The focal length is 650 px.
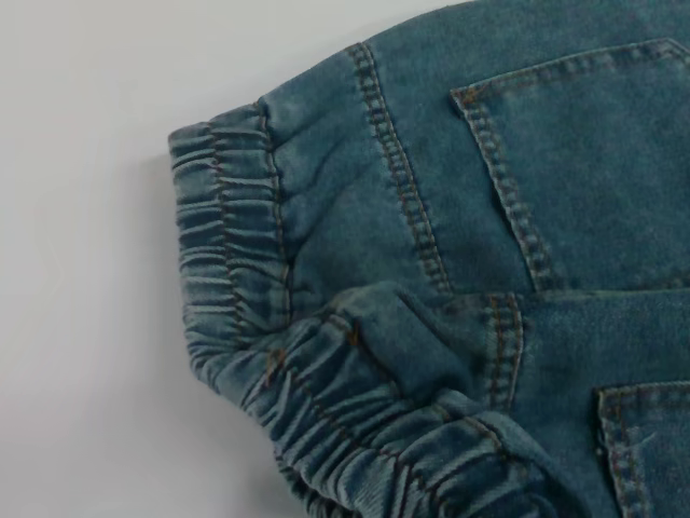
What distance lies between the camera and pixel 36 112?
12.55 inches

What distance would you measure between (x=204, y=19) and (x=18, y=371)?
0.195 m

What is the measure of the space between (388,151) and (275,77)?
7.0cm

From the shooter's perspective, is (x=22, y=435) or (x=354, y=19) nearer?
(x=22, y=435)

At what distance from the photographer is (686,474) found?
0.256m

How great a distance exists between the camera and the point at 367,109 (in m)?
0.323

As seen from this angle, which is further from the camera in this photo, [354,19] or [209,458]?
[354,19]

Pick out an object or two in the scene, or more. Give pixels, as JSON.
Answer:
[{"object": "band", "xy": [232, 269]}]

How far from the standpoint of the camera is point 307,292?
288 millimetres

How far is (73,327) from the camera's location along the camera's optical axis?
10.79 inches

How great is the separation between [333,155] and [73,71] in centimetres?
13.6

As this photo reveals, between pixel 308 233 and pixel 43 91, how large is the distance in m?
0.150

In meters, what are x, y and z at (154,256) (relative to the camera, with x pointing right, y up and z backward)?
(-0.080, 0.003, -0.288)

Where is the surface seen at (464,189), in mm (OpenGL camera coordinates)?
(59, 34, -304)

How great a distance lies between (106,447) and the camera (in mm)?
254

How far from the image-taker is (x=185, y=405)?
26.3 cm

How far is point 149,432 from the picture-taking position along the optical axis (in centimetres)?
25.7
